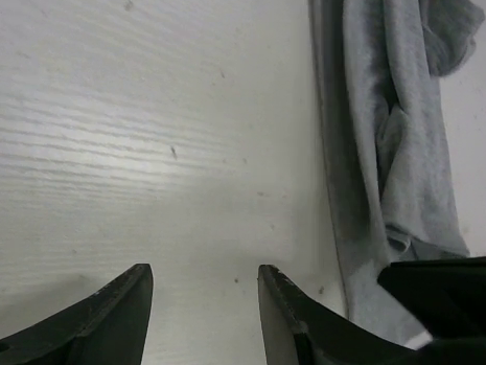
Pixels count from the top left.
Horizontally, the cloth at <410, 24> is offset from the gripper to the right.
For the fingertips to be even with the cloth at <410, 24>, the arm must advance 19 cm.
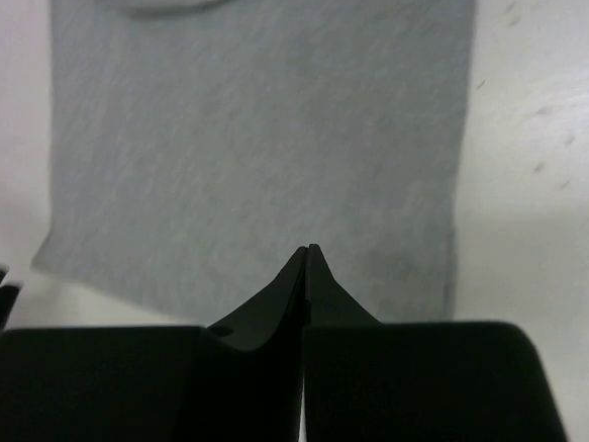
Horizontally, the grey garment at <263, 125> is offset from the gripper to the left.
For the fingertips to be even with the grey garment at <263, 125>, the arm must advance 15 cm.
